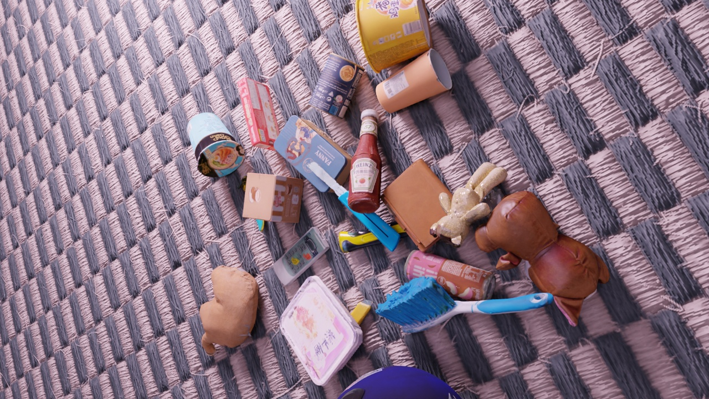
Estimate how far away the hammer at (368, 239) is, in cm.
91.8
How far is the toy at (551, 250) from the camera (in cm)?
77.1
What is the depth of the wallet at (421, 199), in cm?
88.3
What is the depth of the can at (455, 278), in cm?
86.8
